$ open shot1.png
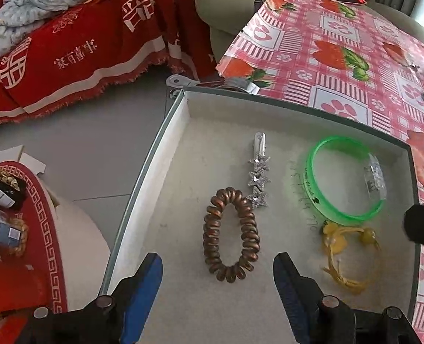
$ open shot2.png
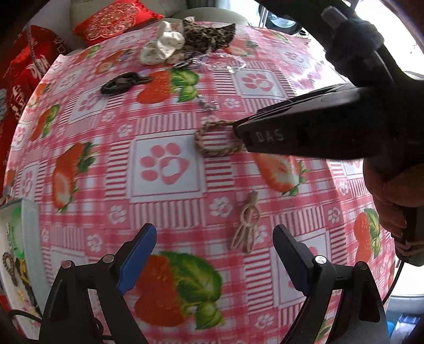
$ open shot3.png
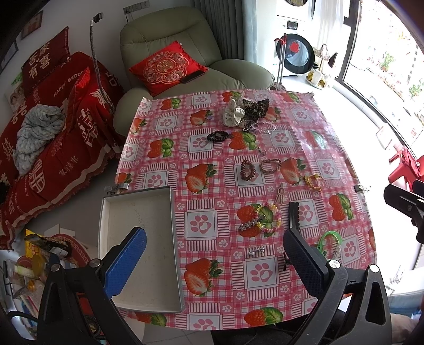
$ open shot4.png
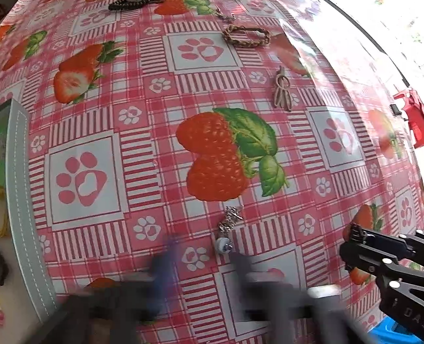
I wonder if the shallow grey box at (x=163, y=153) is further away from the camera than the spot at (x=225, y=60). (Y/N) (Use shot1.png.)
N.

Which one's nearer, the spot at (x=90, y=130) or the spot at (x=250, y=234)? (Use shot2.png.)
spot at (x=250, y=234)

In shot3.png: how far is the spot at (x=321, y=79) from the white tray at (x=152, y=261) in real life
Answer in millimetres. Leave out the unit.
2560

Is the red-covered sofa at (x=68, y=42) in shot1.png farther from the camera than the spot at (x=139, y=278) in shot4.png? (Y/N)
Y.

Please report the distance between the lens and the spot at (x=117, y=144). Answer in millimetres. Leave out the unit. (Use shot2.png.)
155

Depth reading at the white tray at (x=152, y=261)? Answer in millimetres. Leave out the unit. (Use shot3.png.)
323

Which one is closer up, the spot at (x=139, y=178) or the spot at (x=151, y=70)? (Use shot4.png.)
spot at (x=139, y=178)

